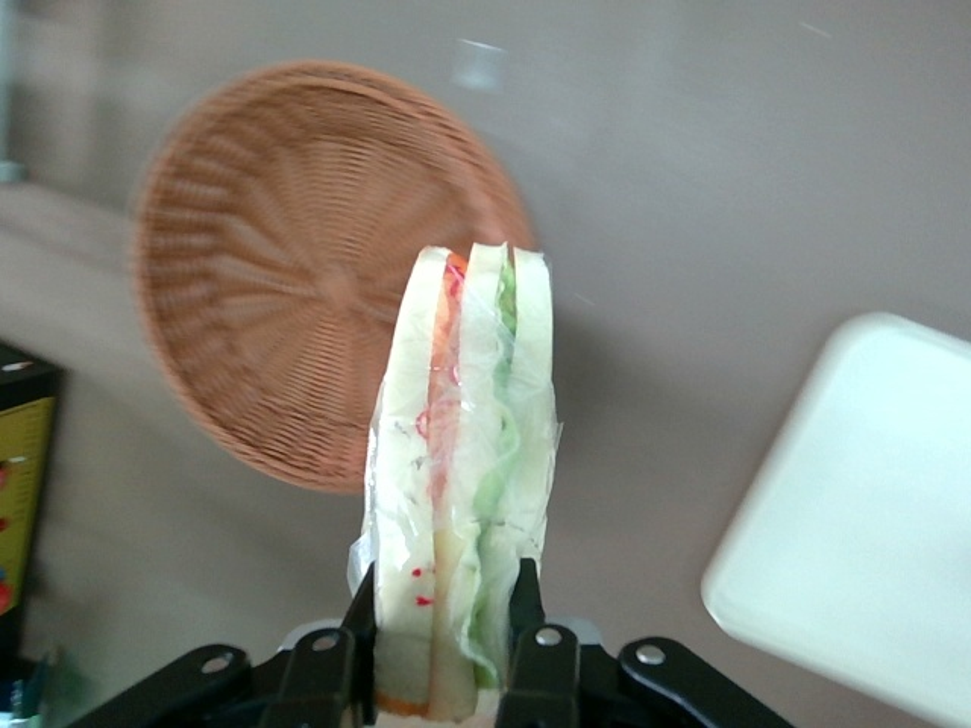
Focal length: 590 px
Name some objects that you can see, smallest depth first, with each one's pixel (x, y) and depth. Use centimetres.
- brown wicker basket: [284, 222], 44.0 cm
- white plastic tray: [845, 558], 44.2 cm
- black and yellow box: [29, 384], 49.0 cm

